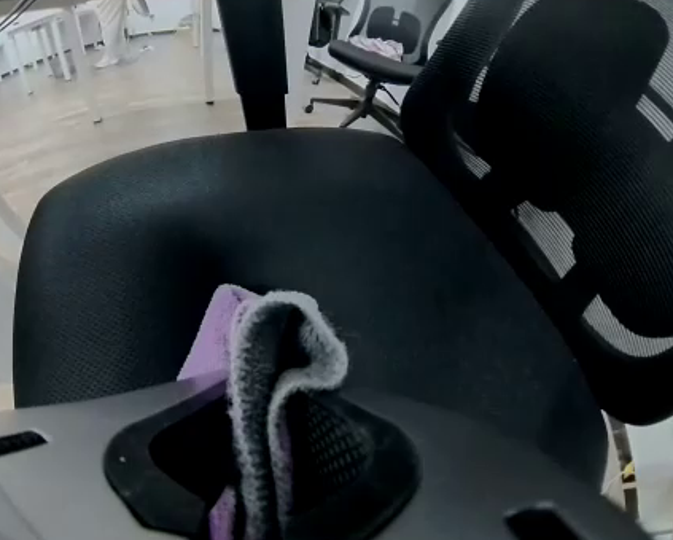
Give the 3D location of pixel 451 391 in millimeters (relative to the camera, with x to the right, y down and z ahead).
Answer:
(73, 74, 142)

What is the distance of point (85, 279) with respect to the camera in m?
0.092

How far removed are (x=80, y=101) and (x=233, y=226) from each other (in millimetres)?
2142

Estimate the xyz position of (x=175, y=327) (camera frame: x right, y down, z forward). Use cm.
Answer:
(-8.1, 3.2, 10.5)

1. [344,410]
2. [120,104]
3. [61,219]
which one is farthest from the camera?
[120,104]

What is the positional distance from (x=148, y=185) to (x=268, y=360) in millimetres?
149

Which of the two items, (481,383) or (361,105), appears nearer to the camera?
(481,383)

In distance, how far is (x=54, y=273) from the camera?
0.084 metres

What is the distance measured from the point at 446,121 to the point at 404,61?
4.483 feet

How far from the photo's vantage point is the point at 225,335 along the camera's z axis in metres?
0.111

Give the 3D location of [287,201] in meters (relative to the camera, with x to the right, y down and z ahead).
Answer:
(-0.035, -0.050, 0.168)

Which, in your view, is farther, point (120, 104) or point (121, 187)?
point (120, 104)

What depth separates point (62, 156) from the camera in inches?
23.15

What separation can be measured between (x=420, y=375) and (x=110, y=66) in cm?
322.2

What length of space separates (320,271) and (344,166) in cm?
11.7

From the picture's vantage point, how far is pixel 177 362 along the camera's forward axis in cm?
9.8

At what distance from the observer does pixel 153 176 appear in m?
0.135

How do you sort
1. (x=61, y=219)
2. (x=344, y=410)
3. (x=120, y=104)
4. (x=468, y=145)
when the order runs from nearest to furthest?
(x=344, y=410), (x=61, y=219), (x=468, y=145), (x=120, y=104)

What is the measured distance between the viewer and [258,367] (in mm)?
88

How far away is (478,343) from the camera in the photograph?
0.171m

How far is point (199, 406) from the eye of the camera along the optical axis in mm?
63

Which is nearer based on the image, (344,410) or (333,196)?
(344,410)

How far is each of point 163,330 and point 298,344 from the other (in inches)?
2.87
